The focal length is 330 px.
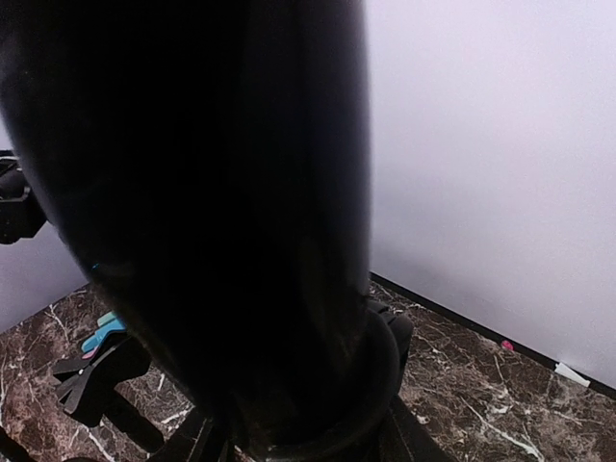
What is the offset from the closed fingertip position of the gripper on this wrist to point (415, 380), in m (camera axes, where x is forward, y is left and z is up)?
(0.290, -0.151, -0.142)

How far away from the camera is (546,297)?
35.9 cm

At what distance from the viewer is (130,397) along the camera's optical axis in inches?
15.36

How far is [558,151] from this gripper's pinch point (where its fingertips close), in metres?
0.38

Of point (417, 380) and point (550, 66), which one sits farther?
point (417, 380)

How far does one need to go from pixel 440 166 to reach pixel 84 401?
1.506 feet

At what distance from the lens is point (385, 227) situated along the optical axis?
53.6 centimetres

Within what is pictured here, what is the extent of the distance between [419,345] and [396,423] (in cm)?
41.0

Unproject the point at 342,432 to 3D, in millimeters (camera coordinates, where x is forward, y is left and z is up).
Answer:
(67, -10, -47)

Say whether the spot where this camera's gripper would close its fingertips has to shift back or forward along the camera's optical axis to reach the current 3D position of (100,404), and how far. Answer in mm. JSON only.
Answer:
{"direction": "forward", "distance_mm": 82}

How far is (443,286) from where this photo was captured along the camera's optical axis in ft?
1.61

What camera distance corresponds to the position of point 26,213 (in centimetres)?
20.8

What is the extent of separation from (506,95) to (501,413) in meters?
0.38

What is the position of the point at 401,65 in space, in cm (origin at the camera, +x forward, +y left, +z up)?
(38.7, -13.6, 22.0)

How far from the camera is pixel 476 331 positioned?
0.44 m

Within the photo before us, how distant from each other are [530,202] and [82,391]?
47.6cm

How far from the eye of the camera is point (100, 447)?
1.036 feet

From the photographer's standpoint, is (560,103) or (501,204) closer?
(560,103)

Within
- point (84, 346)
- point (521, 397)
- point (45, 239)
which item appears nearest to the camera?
point (521, 397)

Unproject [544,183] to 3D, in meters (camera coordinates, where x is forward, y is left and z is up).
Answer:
(0.312, -0.289, 0.057)

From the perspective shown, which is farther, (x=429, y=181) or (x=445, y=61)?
(x=429, y=181)

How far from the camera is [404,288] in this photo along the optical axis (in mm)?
556

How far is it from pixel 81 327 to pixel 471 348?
662 millimetres

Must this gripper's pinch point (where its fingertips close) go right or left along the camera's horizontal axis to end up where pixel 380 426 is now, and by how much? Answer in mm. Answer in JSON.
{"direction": "right", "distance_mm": 20}

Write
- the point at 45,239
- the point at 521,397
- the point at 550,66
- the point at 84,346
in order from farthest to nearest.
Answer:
the point at 45,239, the point at 84,346, the point at 521,397, the point at 550,66

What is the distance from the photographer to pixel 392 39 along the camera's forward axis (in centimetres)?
37.5

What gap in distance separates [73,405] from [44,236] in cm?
59.4
